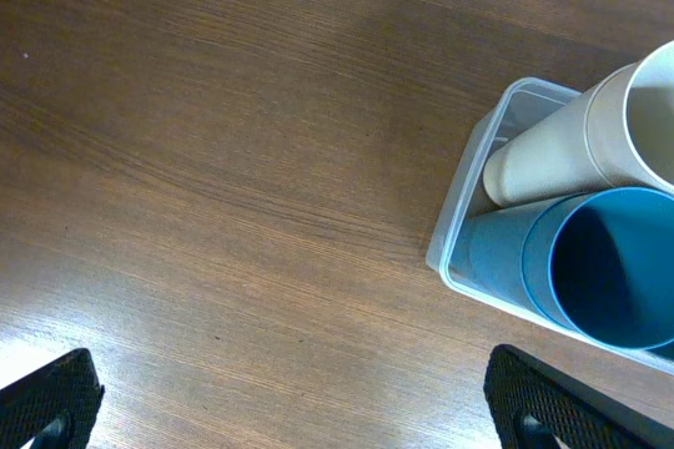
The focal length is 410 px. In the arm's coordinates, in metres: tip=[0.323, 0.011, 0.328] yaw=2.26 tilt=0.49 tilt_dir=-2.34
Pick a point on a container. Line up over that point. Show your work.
Container: at (533, 99)
Going straight down, the gripper lands at: (313, 266)
Offset right in the picture ≈ 0.182 m
Offset up in the picture ≈ 0.147 m
Picture right, in the arm's axes = (cos(yaw), sin(yaw)) = (cos(2.26), sin(2.26)) = (-0.636, 0.772)
Picture up, in the arm's axes = (-sin(yaw), cos(yaw)) = (-0.772, -0.636)
Move = offset right × picture right + offset up × picture up = 0.182 × (-0.636, 0.772) + 0.147 × (-0.772, -0.636) = (-0.229, 0.047) m
New position = tip + move = (0.323, 0.011) + (-0.229, 0.047) = (0.094, 0.058) m
Length of the move = √((-0.229)² + 0.047²) = 0.234 m
Lined up before moving (within 0.02 m)? 0.234 ≥ 0.02, so no
